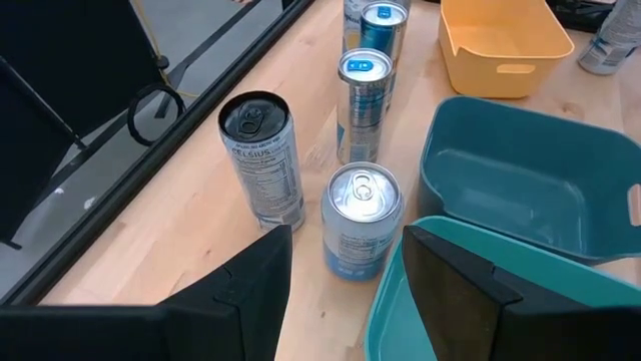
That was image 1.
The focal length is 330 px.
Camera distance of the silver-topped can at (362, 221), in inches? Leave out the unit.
9.3

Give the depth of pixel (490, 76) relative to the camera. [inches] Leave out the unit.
17.8

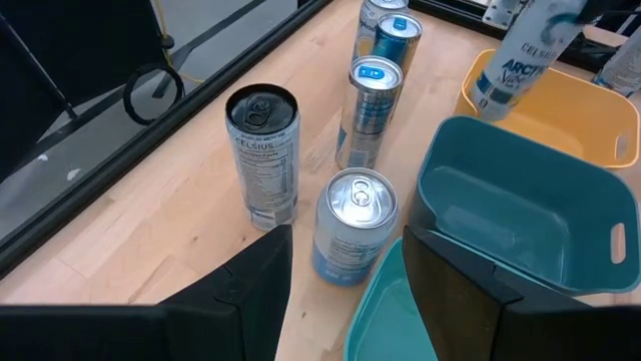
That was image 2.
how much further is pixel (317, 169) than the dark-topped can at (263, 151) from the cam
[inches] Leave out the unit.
6.6

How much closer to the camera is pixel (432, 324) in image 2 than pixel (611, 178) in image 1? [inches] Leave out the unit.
9.8

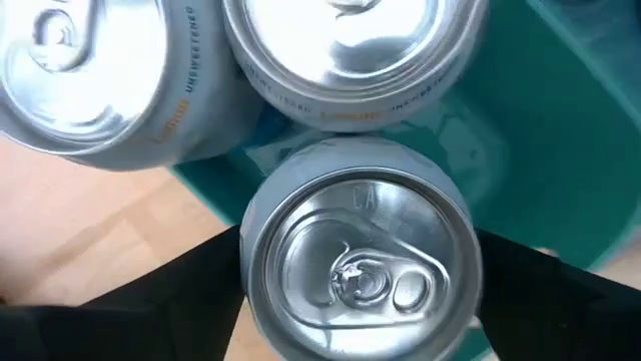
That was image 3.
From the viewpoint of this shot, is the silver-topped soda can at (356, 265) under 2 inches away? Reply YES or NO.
NO.

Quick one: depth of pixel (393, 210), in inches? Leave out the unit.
2.9

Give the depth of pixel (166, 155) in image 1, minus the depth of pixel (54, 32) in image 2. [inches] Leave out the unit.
-34.6

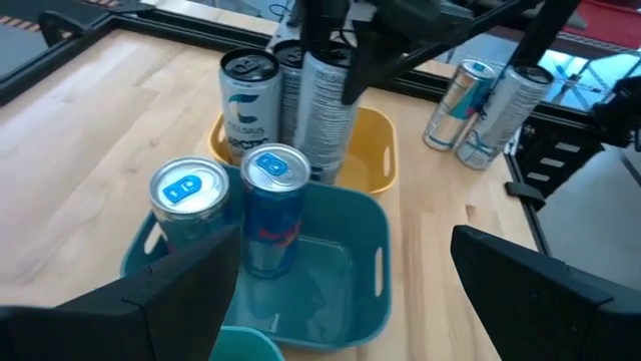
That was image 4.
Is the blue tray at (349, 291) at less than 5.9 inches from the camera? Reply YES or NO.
NO.

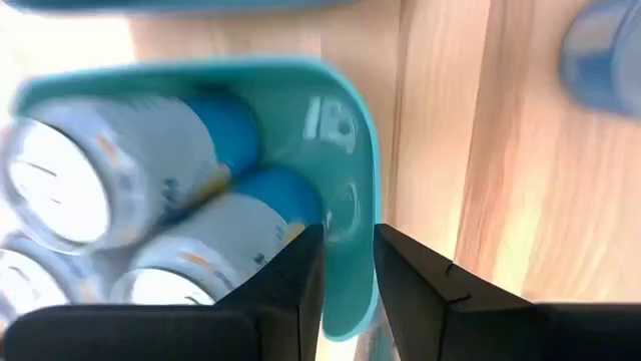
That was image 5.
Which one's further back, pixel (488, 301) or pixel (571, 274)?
pixel (571, 274)

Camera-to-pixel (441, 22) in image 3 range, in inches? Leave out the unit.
2.5

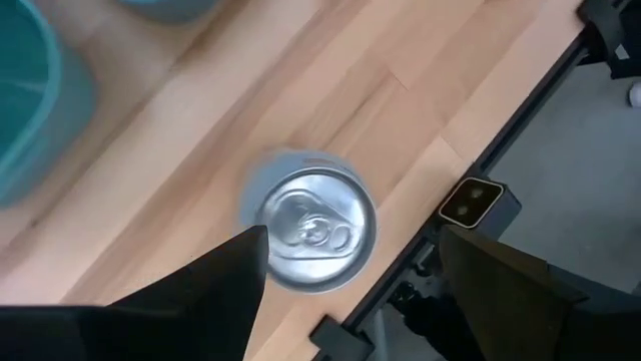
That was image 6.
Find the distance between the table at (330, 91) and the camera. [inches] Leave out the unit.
9.9

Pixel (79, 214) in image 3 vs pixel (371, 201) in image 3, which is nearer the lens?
pixel (371, 201) in image 3

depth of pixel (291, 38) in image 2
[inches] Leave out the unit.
22.2

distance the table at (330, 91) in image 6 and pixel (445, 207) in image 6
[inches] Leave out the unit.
5.4

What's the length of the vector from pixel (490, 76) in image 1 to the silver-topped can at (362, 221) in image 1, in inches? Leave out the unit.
13.8

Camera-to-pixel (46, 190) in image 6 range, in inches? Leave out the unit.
8.4

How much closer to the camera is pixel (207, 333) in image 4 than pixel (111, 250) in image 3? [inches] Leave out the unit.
5.2

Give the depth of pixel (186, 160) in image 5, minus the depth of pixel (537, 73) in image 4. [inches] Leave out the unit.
-10.5

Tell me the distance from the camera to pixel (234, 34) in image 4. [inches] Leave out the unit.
25.4

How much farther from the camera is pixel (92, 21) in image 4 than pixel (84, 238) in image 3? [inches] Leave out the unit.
13.7

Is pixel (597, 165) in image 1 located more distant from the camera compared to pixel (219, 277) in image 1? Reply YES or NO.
YES.

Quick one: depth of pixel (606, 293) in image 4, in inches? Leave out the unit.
2.4

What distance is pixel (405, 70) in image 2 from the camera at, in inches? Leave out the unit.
15.7

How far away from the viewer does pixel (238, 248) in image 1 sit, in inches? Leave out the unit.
13.9

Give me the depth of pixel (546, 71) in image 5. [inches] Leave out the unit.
6.8

